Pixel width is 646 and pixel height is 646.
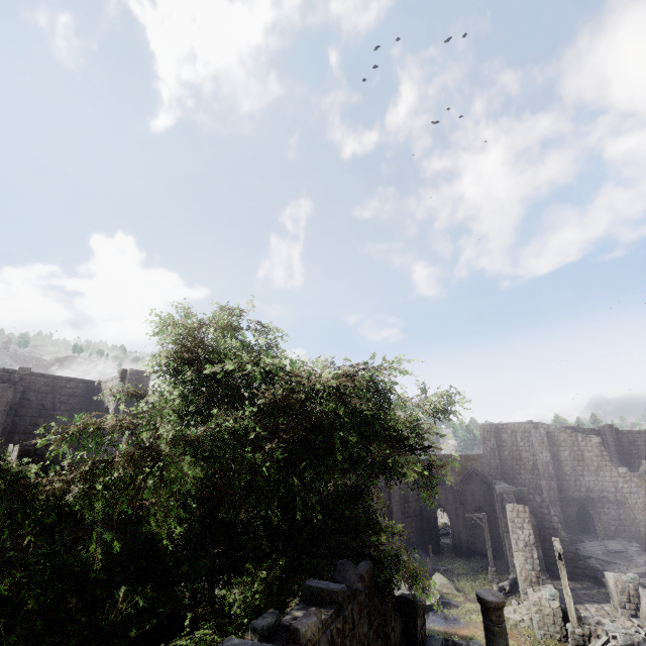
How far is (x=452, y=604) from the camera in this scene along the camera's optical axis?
20.8 m

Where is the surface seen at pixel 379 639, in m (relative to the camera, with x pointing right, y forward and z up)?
(1.24, 7.17, -7.02)

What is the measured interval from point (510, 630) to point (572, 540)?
15.6 metres

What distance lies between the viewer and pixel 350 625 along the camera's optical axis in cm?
609

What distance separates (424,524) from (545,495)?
12.9m

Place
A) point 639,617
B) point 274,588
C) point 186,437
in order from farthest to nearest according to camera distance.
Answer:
point 639,617
point 274,588
point 186,437

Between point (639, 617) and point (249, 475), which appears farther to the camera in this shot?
point (639, 617)

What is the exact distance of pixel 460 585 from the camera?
79.2 ft

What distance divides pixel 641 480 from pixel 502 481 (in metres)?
13.2

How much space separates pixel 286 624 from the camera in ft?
17.0

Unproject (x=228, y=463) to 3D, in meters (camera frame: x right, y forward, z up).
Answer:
(-2.29, 7.84, -3.42)

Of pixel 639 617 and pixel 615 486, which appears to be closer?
pixel 639 617

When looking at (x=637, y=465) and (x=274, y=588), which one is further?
(x=637, y=465)

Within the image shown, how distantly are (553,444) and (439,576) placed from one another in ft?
68.7

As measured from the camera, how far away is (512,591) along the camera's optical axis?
23078 millimetres

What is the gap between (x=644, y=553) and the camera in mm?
26031

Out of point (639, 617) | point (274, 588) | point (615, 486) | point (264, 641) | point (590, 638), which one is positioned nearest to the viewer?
point (264, 641)

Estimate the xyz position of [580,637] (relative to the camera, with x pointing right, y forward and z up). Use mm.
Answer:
(11952, 14969, -14571)

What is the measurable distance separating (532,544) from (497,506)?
10129 mm

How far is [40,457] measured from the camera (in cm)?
1198

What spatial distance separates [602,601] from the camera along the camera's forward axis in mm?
20734

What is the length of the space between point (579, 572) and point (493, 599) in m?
25.7

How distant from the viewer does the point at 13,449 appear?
470 inches
